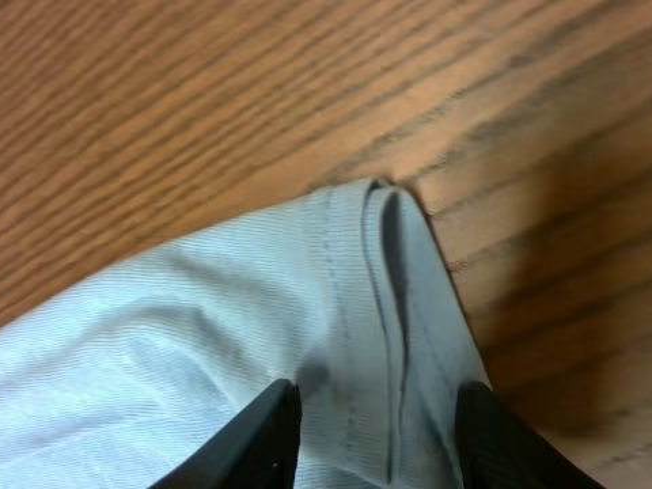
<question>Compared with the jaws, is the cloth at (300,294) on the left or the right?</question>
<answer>left</answer>
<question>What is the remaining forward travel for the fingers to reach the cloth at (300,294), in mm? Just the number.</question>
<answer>18</answer>
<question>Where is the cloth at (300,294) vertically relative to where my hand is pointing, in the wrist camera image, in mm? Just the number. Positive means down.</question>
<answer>-16</answer>
